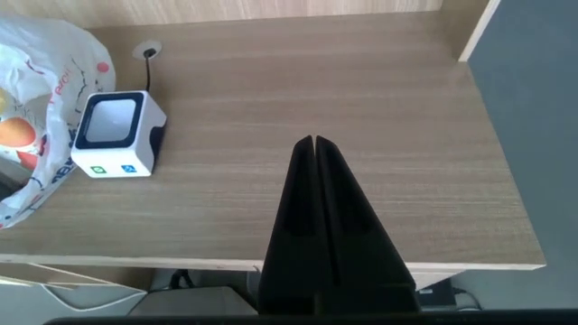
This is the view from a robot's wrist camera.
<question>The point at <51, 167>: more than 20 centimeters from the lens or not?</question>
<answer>Yes.</answer>
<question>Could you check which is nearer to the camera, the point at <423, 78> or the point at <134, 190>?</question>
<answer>The point at <134, 190>.</answer>
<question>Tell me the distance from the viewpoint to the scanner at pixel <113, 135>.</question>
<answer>40.2 centimeters.</answer>
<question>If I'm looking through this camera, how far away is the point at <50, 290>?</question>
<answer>103.3 centimeters.</answer>
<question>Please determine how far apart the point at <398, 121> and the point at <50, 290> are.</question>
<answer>127.3 centimeters.</answer>
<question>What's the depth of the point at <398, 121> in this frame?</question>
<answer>45.2 centimeters.</answer>
